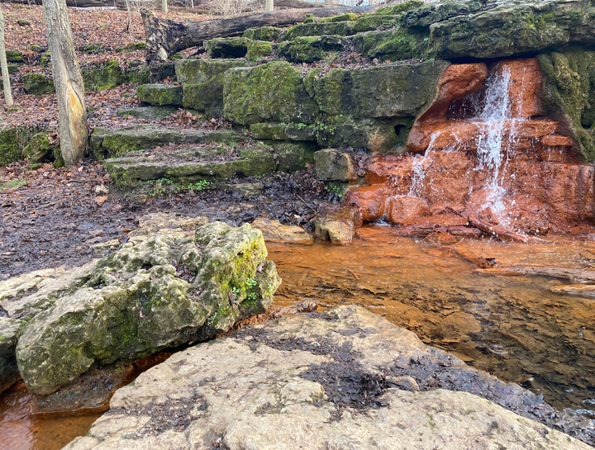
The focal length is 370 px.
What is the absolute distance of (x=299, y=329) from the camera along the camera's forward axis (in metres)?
3.72

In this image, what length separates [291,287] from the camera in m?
4.92

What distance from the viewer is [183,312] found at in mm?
3264

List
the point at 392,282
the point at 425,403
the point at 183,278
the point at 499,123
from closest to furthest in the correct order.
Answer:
1. the point at 425,403
2. the point at 183,278
3. the point at 392,282
4. the point at 499,123

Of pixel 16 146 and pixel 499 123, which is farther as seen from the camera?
pixel 16 146

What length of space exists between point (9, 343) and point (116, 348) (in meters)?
0.86

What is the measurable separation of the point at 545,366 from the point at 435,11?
7540 mm

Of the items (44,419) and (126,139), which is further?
(126,139)

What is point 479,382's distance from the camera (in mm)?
3002

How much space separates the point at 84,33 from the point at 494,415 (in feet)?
66.9

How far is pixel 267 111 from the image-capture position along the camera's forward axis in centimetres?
932

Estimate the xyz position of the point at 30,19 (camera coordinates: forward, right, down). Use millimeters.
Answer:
(17328, -12454, -9615)

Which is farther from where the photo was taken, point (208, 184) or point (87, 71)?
point (87, 71)

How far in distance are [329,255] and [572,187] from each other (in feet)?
15.9

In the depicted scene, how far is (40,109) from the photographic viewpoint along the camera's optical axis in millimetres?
11969

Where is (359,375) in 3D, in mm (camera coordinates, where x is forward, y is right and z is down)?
(2996, 497, 1215)

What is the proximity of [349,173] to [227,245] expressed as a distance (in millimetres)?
4733

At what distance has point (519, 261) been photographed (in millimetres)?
5723

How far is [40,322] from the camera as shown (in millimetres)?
3002

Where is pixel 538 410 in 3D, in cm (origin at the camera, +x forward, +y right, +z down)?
(274, 178, 137)

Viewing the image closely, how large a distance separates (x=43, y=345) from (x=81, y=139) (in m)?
8.29

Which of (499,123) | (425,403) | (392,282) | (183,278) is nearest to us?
(425,403)

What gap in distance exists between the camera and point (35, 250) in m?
5.56
